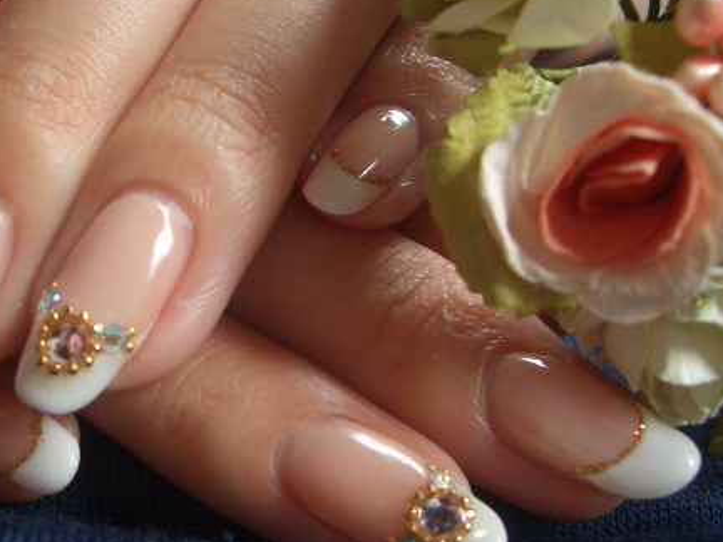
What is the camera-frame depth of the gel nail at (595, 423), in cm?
11.2
